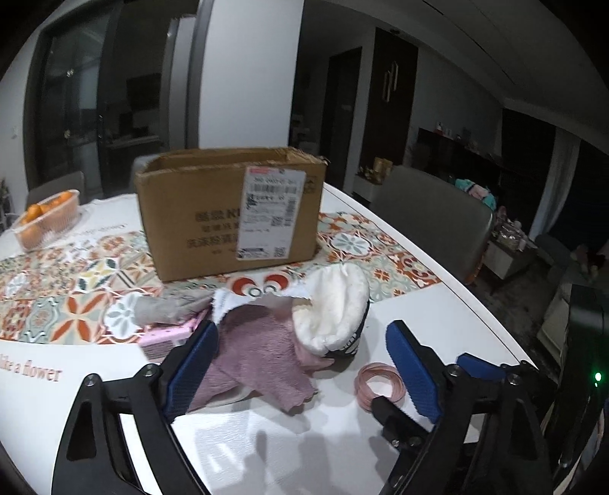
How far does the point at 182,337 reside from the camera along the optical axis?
0.528 ft

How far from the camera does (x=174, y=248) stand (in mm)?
260

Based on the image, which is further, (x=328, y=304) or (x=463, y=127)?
(x=463, y=127)

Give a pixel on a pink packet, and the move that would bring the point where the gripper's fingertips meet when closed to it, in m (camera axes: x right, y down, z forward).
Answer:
(164,337), offset (-0.112, 0.029, 0.029)

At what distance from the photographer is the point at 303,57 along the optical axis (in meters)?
2.749

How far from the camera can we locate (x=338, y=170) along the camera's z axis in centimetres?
302.2

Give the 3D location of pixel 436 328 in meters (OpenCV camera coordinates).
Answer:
(0.176, 0.090, 0.262)

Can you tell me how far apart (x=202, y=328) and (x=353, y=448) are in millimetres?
158

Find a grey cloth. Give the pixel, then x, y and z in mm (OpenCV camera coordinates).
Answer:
[168, 308], at (-108, 40, 165)

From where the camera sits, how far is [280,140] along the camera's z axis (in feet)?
4.673

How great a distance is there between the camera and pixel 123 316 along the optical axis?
0.732 feet

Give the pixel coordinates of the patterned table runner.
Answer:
(76, 289)

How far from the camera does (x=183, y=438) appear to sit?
0.430 ft

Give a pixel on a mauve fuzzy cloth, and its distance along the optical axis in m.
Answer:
[259,354], 0.161 m

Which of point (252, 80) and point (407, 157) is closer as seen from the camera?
point (252, 80)

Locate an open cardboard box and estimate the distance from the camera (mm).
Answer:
[232,213], 268 mm

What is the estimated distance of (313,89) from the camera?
9.969 feet

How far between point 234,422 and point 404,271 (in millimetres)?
330

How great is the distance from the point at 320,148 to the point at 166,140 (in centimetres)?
260.6

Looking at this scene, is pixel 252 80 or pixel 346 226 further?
pixel 252 80

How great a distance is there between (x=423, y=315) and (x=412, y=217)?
1.079ft

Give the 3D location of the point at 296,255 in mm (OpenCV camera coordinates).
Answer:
(-8, -5, 345)
